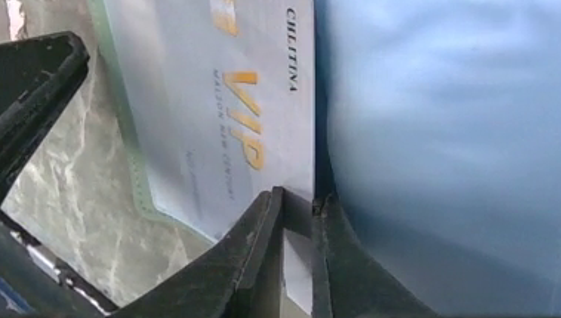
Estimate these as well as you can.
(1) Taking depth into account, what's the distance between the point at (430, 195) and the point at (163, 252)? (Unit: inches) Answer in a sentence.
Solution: The vector from the point at (430, 195) to the point at (163, 252) has a length of 5.3 inches.
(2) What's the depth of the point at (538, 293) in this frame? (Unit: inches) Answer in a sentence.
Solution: Relative to the camera, the point at (538, 293) sits at a depth of 4.6 inches.
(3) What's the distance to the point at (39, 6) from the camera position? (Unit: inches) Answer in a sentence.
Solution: From where the picture was taken, the point at (39, 6) is about 8.6 inches away.
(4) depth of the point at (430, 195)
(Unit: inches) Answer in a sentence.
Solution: The distance from the camera to the point at (430, 195) is 4.9 inches.
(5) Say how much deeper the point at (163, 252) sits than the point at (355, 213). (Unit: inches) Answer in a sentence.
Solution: Along the optical axis, the point at (163, 252) is offset behind the point at (355, 213) by 3.7 inches.
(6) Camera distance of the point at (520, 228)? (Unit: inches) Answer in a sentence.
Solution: The z-distance from the camera to the point at (520, 228) is 4.5 inches.
